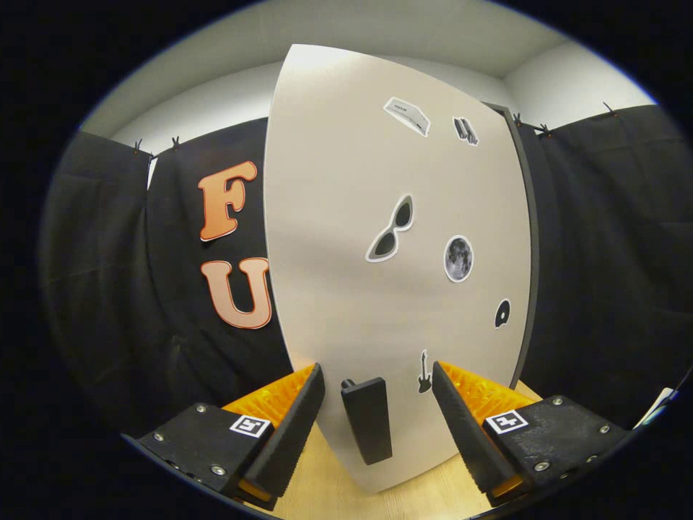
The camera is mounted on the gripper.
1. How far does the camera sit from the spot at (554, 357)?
The depth is 845 mm.
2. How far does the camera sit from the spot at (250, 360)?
The depth is 888 mm.
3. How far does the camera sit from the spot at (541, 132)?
The depth is 853 mm.
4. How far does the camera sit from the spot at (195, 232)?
The depth is 874 mm.
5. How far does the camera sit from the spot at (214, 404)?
The depth is 911 mm.
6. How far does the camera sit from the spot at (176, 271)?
The depth is 895 mm.
